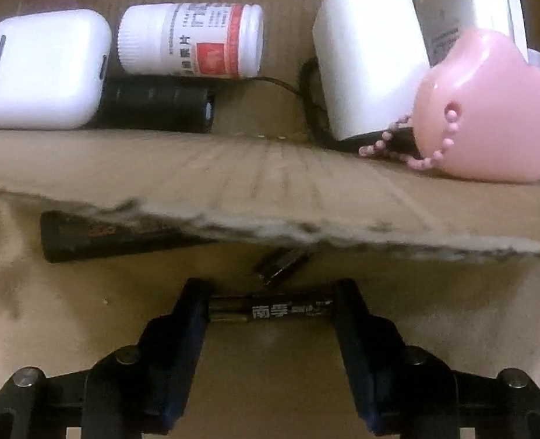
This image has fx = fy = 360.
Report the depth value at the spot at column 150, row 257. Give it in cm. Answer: 11.9 cm
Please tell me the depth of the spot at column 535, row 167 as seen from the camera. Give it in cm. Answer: 7.2 cm
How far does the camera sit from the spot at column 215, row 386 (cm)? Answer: 11.5 cm
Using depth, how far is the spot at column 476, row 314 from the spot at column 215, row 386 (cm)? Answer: 10.0 cm
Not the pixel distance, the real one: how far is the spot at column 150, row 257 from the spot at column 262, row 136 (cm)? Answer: 5.7 cm
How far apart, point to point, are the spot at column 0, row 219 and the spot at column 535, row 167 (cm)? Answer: 18.4 cm
